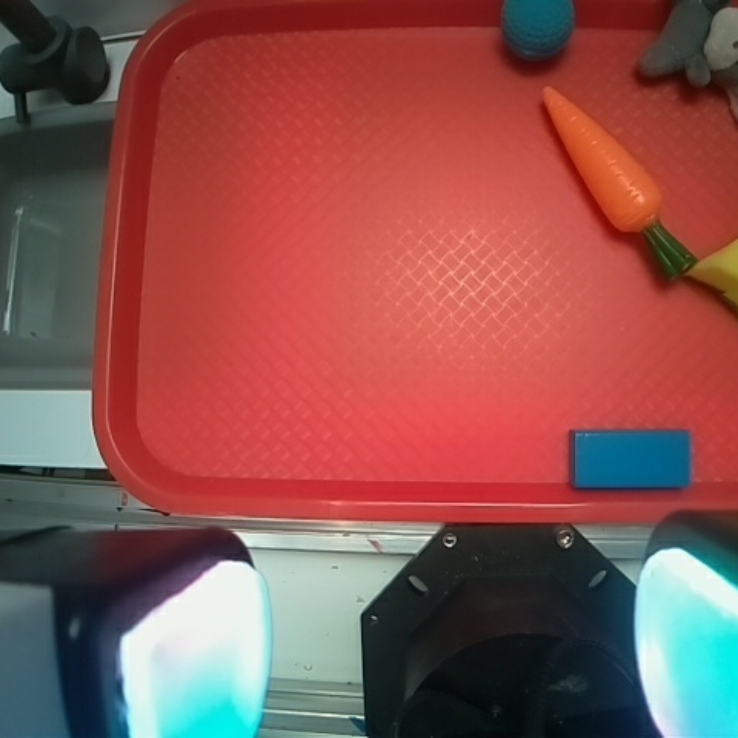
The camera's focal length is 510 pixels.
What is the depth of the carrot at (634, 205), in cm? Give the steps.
Real size ≈ 12.8 cm
Edges: (547, 88), (684, 271)
Size in the image = sqrt((684 - 547)^2 + (271 - 88)^2) = 229 px
Depth = focal length * real size / size in the image = 510 * 12.8 / 229 = 28.5 cm
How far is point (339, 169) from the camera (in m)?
0.29
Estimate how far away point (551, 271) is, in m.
0.29
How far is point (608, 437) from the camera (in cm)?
27.0
